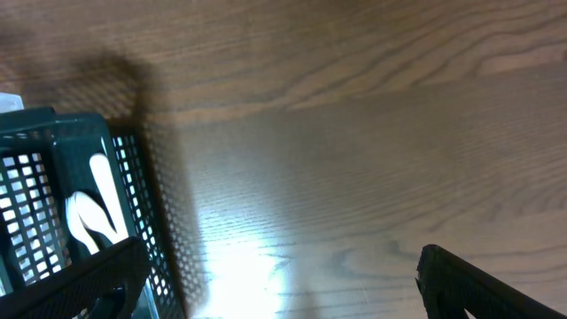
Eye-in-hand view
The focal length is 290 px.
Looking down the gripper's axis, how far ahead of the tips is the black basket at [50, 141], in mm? 220mm along the approach axis.
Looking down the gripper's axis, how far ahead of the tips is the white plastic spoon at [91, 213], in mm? 199mm along the approach axis.
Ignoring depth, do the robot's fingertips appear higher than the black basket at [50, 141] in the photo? No.
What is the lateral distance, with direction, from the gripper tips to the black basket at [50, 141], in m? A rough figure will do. It's 0.26m to the left.
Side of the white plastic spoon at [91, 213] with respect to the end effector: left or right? left
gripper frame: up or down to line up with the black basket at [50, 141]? For pointing at the black basket at [50, 141], the required vertical shift in the gripper's frame is down.
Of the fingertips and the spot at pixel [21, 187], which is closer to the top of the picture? The spot at pixel [21, 187] is closer to the top edge than the fingertips.
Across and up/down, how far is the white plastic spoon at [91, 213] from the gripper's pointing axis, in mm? It's 219mm to the left and 122mm down in the gripper's frame.
